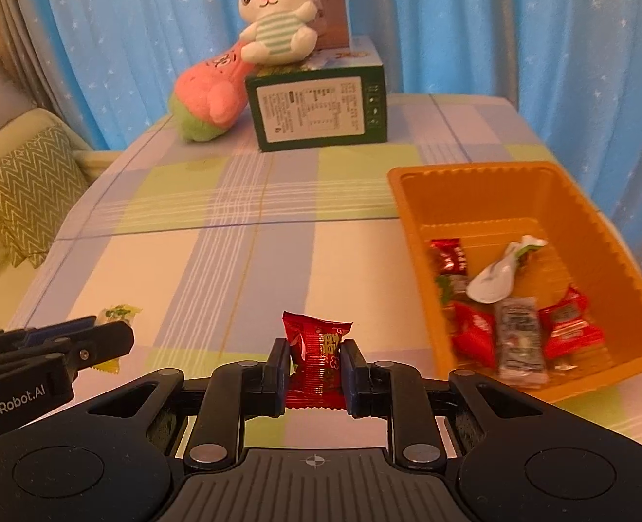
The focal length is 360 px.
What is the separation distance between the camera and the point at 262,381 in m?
0.095

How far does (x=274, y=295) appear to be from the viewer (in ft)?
1.186

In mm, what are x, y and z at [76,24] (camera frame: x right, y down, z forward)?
(-856, -837, 864)

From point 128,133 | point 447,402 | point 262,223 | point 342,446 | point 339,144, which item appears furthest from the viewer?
point 128,133

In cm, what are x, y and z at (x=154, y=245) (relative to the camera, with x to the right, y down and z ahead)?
(-21.4, -2.0, 43.6)

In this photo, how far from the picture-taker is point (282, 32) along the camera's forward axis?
17.82 inches

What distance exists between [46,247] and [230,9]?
3.162 ft

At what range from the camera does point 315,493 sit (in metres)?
0.048

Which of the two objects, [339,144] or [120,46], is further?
[120,46]

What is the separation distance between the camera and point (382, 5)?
58.9 centimetres

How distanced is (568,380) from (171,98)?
71.9 centimetres

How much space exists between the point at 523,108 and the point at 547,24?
0.714ft

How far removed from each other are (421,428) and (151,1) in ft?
3.783

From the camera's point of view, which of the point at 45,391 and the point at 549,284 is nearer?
the point at 45,391

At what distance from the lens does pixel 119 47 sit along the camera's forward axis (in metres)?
0.922

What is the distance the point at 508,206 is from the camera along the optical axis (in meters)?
0.386

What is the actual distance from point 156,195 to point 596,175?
3.118 ft

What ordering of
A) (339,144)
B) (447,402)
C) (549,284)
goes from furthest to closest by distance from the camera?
1. (339,144)
2. (549,284)
3. (447,402)

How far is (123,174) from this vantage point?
1.934 ft

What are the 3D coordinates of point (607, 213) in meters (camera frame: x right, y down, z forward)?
(0.817, -0.135, 0.799)

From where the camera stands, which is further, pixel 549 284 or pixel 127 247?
pixel 127 247

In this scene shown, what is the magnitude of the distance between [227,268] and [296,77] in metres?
0.290

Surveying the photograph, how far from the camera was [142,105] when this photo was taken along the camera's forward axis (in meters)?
1.098
